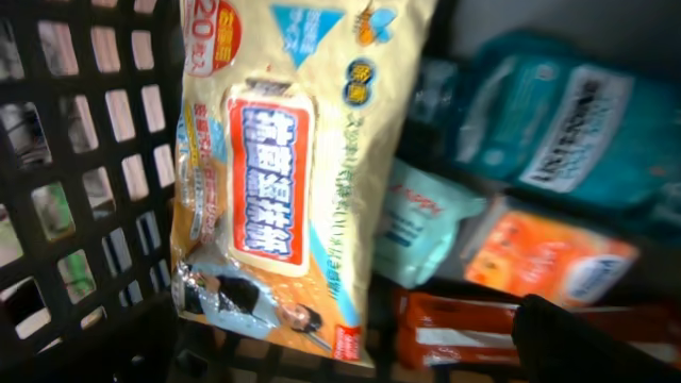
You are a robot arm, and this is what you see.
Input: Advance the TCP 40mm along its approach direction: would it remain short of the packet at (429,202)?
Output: Yes.
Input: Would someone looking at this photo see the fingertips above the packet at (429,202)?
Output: No.
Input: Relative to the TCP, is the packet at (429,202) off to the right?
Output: Yes.
